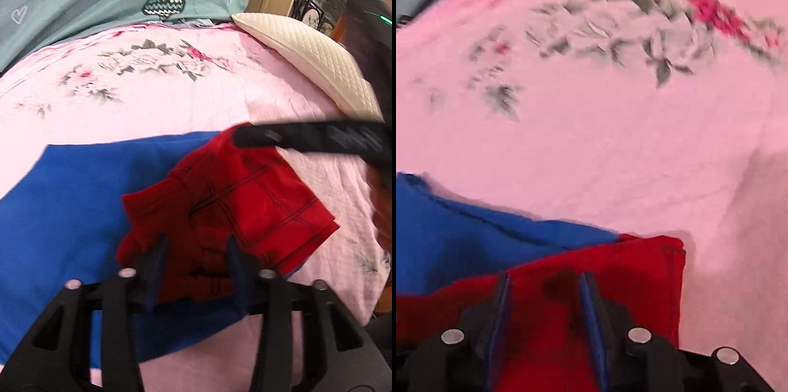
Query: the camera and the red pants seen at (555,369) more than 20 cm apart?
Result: no
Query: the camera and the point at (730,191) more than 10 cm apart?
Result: yes
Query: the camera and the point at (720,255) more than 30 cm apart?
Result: no
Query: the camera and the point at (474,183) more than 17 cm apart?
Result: yes
